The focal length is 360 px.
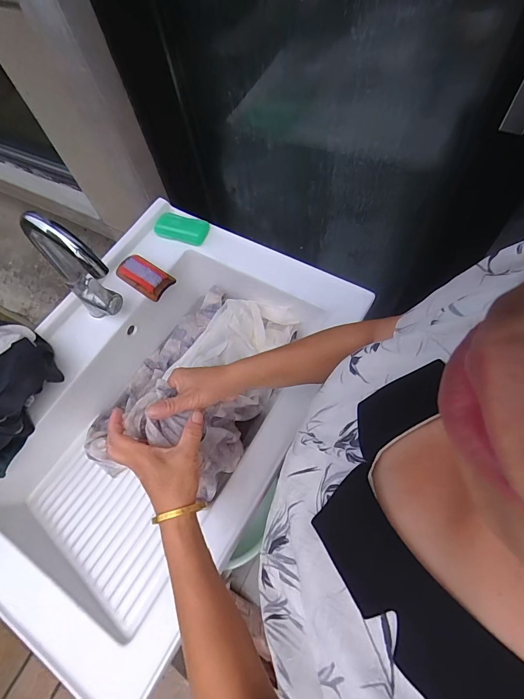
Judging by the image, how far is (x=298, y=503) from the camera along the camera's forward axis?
0.936 ft

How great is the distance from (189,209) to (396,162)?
548 mm

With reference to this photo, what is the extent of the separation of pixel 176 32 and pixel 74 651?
39.17 inches

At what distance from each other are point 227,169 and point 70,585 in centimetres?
80.1

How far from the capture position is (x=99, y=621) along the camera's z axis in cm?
48.2

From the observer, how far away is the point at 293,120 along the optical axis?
1.08 meters

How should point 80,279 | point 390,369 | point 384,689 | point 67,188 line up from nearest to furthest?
1. point 384,689
2. point 390,369
3. point 80,279
4. point 67,188

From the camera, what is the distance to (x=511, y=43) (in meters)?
0.78

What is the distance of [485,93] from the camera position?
88.0 cm

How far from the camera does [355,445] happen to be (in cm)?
28.2

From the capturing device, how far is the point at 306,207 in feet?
2.45

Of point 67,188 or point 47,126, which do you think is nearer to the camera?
point 47,126

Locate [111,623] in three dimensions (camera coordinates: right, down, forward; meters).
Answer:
(-0.204, 0.370, 0.484)

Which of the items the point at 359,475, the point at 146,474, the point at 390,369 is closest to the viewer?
the point at 359,475

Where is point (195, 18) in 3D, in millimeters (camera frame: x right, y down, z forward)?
(-110, -550, 595)

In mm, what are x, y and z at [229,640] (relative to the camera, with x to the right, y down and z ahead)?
(-30, 268, 329)

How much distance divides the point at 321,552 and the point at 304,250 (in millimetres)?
718

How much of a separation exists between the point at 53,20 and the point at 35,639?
3.008ft

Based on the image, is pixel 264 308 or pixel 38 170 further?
pixel 38 170

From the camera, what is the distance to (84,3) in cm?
57.7

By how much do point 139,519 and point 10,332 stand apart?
37.7 centimetres

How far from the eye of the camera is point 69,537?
0.58 metres

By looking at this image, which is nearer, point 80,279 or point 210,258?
point 80,279
